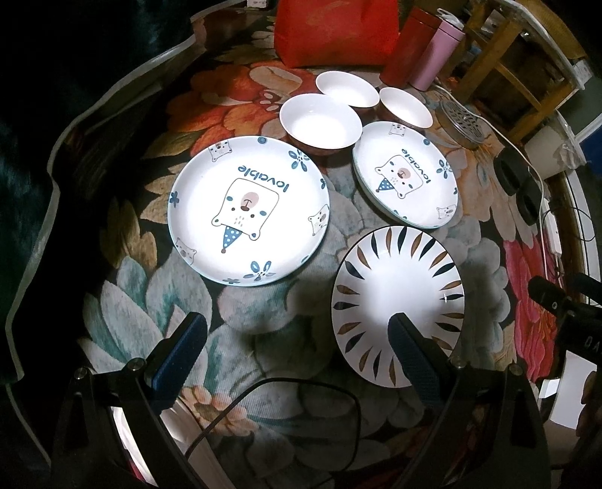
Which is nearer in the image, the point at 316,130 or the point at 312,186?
the point at 312,186

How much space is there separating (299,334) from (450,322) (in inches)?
8.25

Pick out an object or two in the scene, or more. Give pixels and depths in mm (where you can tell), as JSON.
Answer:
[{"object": "bear plate", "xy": [248, 214], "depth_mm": 270}, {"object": "red bag", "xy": [334, 29]}, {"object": "red tin", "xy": [409, 45]}, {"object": "leaf-patterned plate", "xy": [398, 285], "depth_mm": 280}, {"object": "pink flask", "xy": [438, 52]}]

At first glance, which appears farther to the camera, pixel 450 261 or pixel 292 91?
pixel 292 91

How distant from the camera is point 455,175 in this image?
14.10 inches

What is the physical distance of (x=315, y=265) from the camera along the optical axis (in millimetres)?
274

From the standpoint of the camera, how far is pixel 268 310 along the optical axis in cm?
25.1

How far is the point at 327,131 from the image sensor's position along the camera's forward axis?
306mm

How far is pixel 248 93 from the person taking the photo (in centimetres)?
33.6

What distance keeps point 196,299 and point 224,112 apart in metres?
0.292

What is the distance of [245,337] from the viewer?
0.240m

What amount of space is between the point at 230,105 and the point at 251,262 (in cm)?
27.3

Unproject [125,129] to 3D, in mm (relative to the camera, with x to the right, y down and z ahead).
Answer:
(-311, -217, 282)

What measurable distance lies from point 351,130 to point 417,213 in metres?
0.153

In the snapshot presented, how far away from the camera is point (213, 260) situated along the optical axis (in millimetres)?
245

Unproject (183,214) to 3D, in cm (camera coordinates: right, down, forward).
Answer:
(-13.7, -4.2, 24.6)

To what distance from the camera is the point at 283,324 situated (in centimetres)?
25.0
